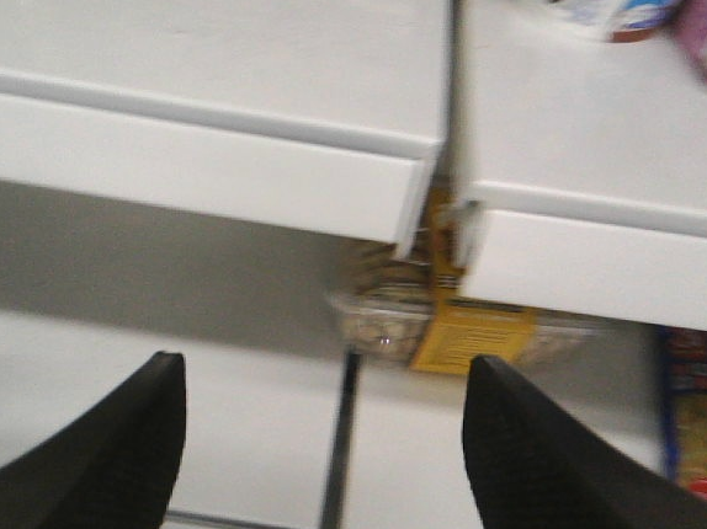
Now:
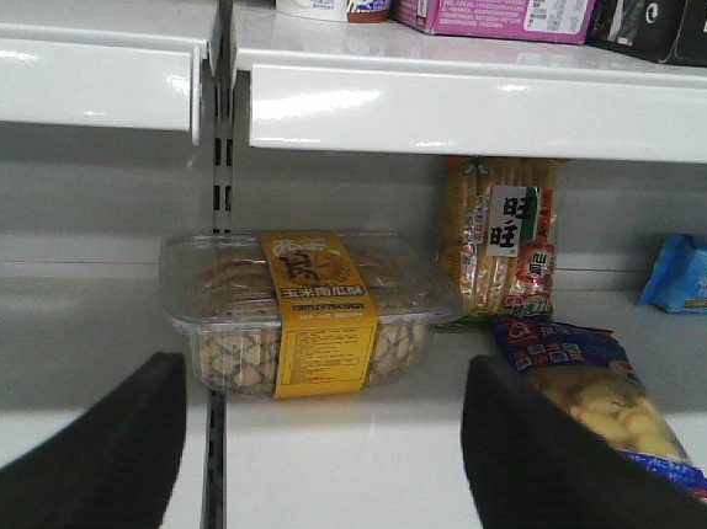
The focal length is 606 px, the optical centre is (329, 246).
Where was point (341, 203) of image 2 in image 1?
hidden
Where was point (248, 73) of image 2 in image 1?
[481, 205]
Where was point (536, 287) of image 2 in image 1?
out of view
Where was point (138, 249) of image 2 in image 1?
hidden
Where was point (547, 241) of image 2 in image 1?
out of view
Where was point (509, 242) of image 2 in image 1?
hidden
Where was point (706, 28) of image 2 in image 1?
out of view
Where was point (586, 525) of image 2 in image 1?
on the gripper
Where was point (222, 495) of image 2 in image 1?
[348, 462]
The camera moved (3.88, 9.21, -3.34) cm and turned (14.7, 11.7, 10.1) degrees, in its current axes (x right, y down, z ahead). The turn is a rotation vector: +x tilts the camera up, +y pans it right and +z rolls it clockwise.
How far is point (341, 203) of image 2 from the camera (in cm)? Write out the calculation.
Same point in image 1: hidden, so can't triangulate
Estimated depth ≈ 63.7 cm
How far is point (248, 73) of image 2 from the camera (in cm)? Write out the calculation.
Same point in image 1: (481, 205)
Lens distortion: small
Without the rotation = (481, 205) rotated by (-14.7, -11.7, -10.1) degrees = (359, 346)
Shift in y = 346 - 73 = 273 px
Pixels from centre = 346 - 246 = 100 px
Depth = (focal length × move down - pixels from centre × move ahead) / shift = (606 × 9.21 - 100 × (-3.34)) / 273 = (5581.26 - (-334)) / 273 = 5915.26 / 273 = 21.7 cm
